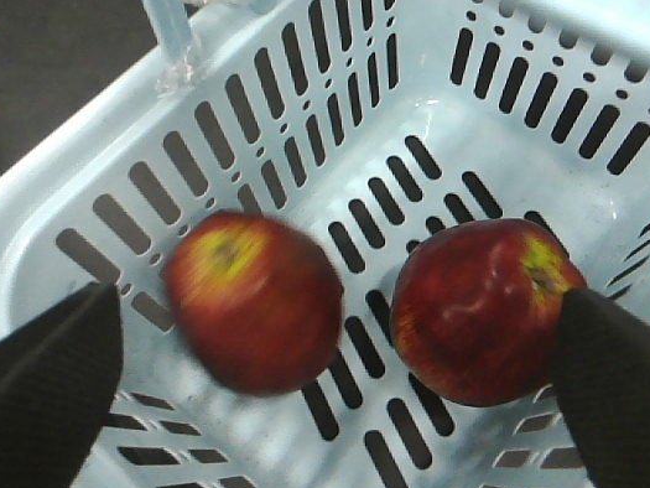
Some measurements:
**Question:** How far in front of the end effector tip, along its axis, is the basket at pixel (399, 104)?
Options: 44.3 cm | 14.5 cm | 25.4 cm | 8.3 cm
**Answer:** 25.4 cm

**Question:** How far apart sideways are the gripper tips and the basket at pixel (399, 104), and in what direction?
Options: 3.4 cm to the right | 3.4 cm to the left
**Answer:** 3.4 cm to the right

